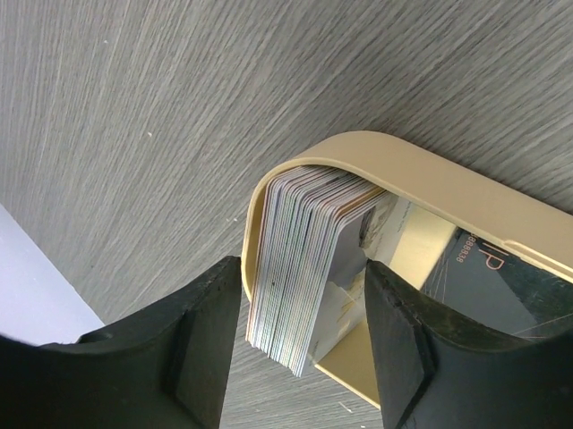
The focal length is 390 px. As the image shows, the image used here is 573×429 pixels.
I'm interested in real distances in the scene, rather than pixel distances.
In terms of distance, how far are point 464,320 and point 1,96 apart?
0.368m

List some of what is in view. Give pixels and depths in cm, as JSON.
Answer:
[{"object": "black card", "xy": [510, 286], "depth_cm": 14.6}, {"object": "tan oval tray", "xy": [430, 183], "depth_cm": 12.1}]

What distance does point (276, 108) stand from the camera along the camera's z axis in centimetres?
17.7

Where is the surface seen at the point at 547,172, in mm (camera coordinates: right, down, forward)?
(89, -15, 126)

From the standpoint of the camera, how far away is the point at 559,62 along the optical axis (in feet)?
0.366

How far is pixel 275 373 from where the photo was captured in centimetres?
28.2

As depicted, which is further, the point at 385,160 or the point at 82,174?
the point at 82,174

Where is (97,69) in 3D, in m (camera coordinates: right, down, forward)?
(-0.112, -0.086, 0.234)

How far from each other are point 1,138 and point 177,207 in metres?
0.213

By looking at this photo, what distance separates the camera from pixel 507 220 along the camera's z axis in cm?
11.1

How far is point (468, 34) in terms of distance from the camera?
4.80 inches

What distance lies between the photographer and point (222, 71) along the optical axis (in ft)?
0.604

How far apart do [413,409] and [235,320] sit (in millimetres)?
71

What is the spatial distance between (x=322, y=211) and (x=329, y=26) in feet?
0.254

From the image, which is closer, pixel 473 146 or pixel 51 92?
pixel 473 146

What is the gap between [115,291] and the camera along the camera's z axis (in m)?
0.371

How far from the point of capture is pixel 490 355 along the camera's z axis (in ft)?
0.146

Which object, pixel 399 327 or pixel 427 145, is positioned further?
pixel 427 145
